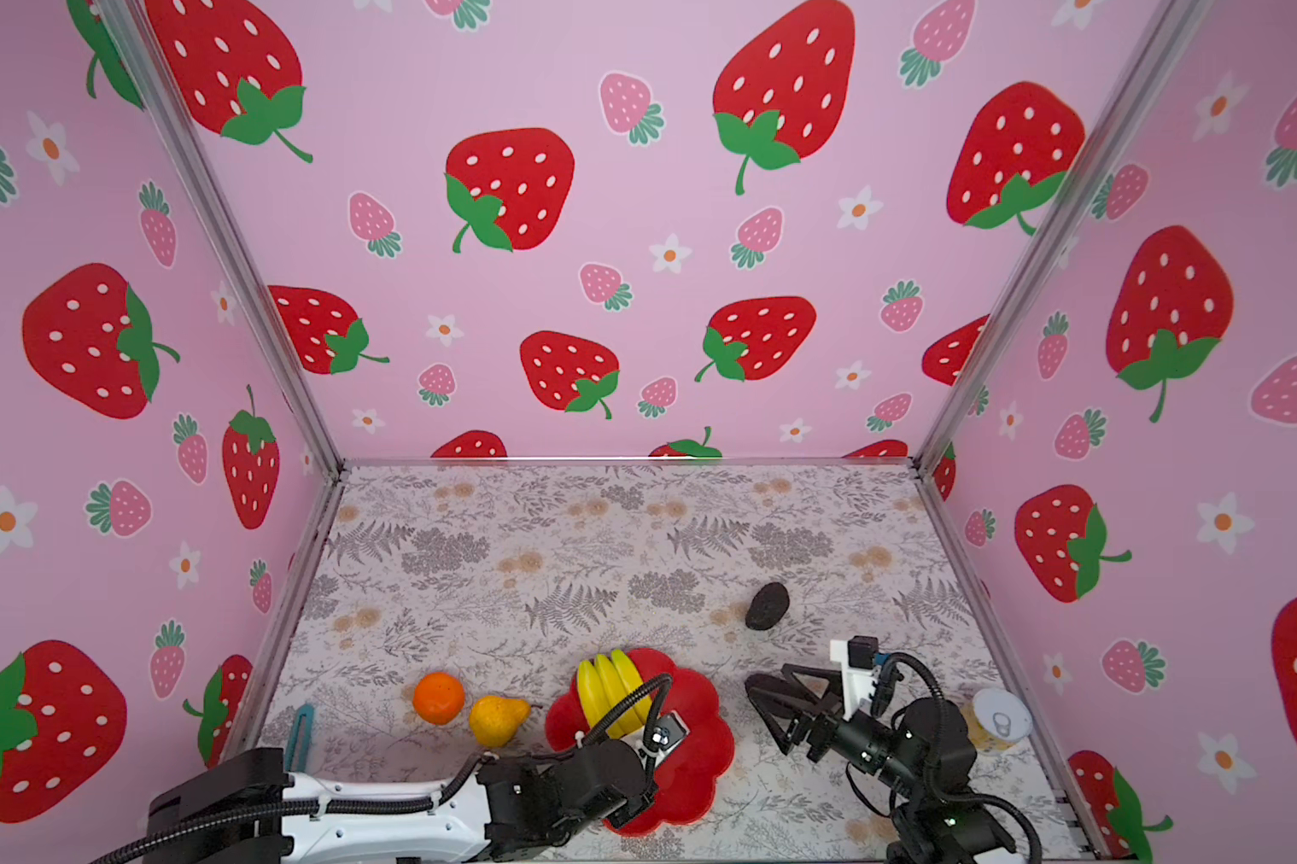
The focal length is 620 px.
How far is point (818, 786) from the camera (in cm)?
85.0
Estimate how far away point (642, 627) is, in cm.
100.8
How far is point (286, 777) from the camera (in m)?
0.467
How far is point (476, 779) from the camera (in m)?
0.570
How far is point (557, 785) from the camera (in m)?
0.598
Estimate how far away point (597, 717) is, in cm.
84.7
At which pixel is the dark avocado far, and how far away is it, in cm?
(768, 604), 99.5 cm
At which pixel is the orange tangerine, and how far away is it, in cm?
(439, 697), 87.1 cm
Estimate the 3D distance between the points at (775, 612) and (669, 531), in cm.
24.7
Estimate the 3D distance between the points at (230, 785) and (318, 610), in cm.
61.4
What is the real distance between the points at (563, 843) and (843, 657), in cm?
36.3
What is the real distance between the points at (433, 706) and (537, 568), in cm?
30.8
